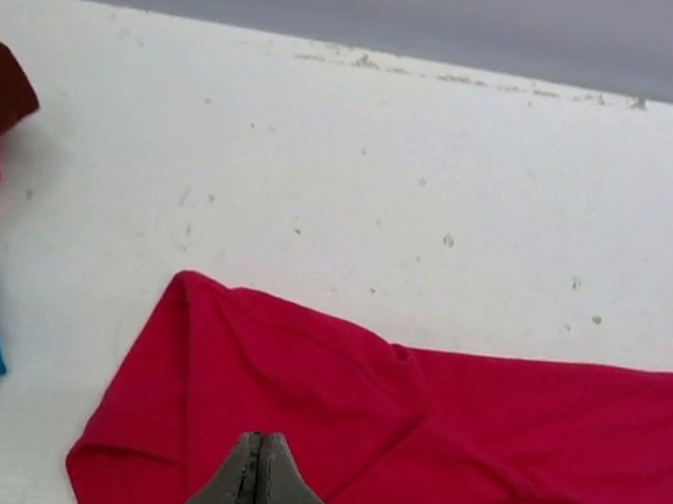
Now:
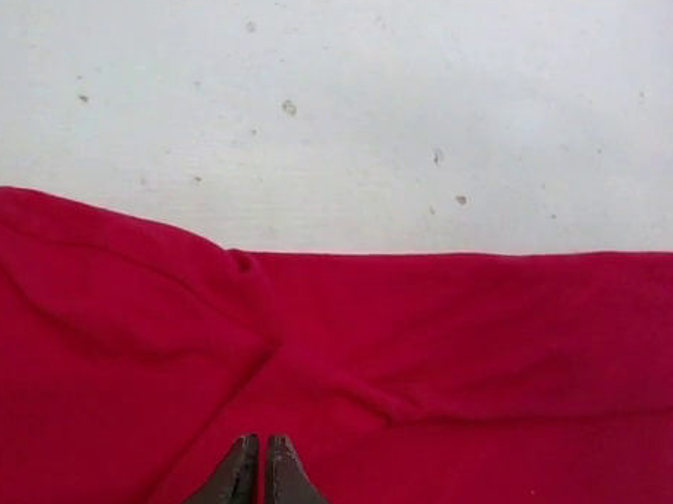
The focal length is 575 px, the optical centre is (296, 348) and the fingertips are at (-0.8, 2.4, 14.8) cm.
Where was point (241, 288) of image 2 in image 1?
[398, 373]
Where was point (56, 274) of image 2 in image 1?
[270, 347]
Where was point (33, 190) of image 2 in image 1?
[260, 291]
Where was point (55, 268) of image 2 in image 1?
[269, 343]
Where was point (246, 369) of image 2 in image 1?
[396, 434]
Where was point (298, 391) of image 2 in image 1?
[436, 457]
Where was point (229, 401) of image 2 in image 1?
[381, 456]
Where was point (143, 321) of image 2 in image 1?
[324, 387]
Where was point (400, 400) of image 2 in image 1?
[524, 478]
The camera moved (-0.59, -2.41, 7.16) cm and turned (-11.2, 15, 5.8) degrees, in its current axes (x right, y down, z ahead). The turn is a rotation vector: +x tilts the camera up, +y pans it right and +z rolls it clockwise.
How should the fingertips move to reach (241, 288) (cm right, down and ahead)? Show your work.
Match in image 1: (398, 373)
Lens distortion: small
With the camera's turn undone = (398, 373) rotated by (11.2, -15, -5.8) degrees = (243, 257)
Parallax in y = 257 − 288 = -31 px
Pixels from centre = 257 − 348 = -91 px
Depth = (focal length × move down − pixels from centre × move ahead) ÷ parallax = (575 × (-2.41) − (-91) × 7.16) ÷ (-31) = (-1385.75 − (-651.56)) ÷ (-31) = -734.19 ÷ (-31) = 23.7 cm
Right of the camera = (x − centre x) × depth ÷ focal length = (241 − 296) × 23.7 ÷ 575 = -2.3 cm
Down from the camera = (y − centre y) × depth ÷ focal length = (288 − 348) × 23.7 ÷ 575 = -2.5 cm
Offset = (right, down, depth) − fingertips = (-2.3, -2.5, 23.7) − (-0.8, 2.4, 14.8) = (-1.5, -4.9, 8.9) cm
Is that point where the fingertips would close? no
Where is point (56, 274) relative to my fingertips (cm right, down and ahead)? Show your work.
Match in image 1: (270, 347)
Lens distortion: small
With the camera's turn undone = (270, 347) rotated by (11.2, -15, -5.8) degrees = (105, 241)
Parallax in x = 105 − 56 = 49 px
Pixels from centre = 105 − 296 = -191 px
Depth = (focal length × move right − pixels from centre × move ahead) ÷ parallax = (575 × (-0.59) − (-191) × 7.16) ÷ 49 = (-339.25 − (-1367.56)) ÷ 49 = 1028.31 ÷ 49 = 21.0 cm
Right of the camera = (x − centre x) × depth ÷ focal length = (56 − 296) × 21.0 ÷ 575 = -8.8 cm
Down from the camera = (y − centre y) × depth ÷ focal length = (274 − 348) × 21.0 ÷ 575 = -2.7 cm
Offset = (right, down, depth) − fingertips = (-8.8, -2.7, 21.0) − (-0.8, 2.4, 14.8) = (-8.0, -5.1, 6.2) cm
Is that point where the fingertips would close? no
